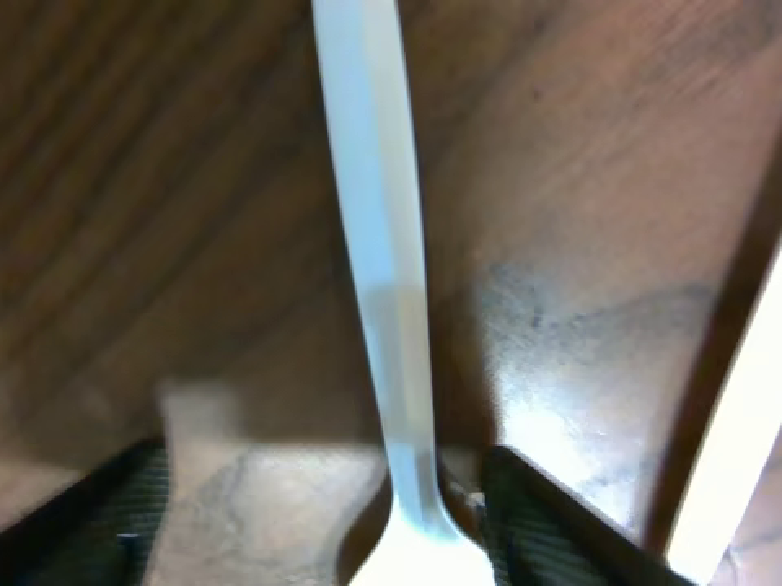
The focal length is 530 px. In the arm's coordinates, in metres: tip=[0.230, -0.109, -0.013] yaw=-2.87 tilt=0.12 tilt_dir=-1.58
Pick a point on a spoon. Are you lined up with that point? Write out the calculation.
Spoon: pixel (426, 554)
Spot straight below the gripper: (319, 475)
Gap right in the picture ≈ 0.019 m
Gap up in the picture ≈ -0.016 m
Picture right, in the arm's axes = (cos(yaw), sin(yaw)) = (cos(-2.87), sin(-2.87)) = (-0.963, -0.268)
Picture up, in the arm's axes = (-sin(yaw), cos(yaw)) = (0.268, -0.963)
Move = gap right × picture right + gap up × picture up = 0.019 × (-0.963, -0.268) + (-0.016) × (0.268, -0.963) = (-0.023, 0.010) m
Goal = tip + move = (0.230, -0.109) + (-0.023, 0.010) = (0.207, -0.099) m
Length of the move = √((-0.023)² + 0.010²) = 0.025 m
Lined up (within 0.02 m)? 0.025 ≥ 0.02, so no
